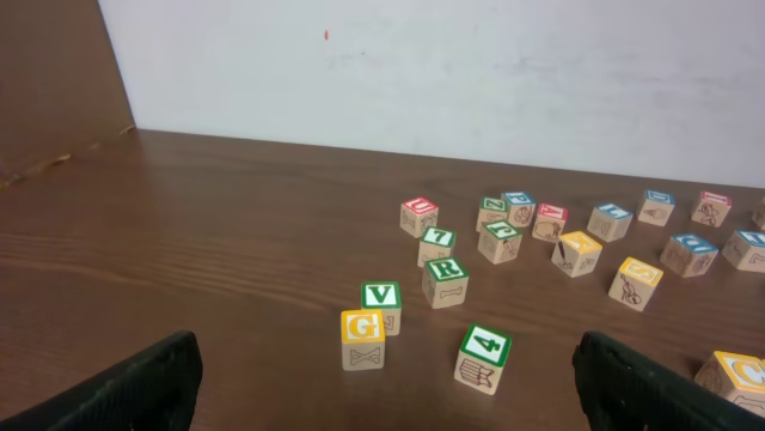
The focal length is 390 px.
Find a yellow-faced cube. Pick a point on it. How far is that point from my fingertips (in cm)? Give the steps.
Where the fingertips would meet: at (381, 353), depth ≈ 9.5 cm
Yellow-faced cube: at (577, 250), depth ≈ 36.5 cm
Forward = object depth - fingertip depth = 36.5 - 9.5 = 27.0 cm
Right of the fingertips ≈ 18.3 cm
Down from the fingertips ≈ -0.1 cm
Total distance = √(forward² + right² + down²) = √(27.0² + 18.3² + (-0.1)²) = 32.6 cm
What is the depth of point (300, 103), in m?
0.610
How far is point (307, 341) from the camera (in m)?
0.301
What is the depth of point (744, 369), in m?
0.257
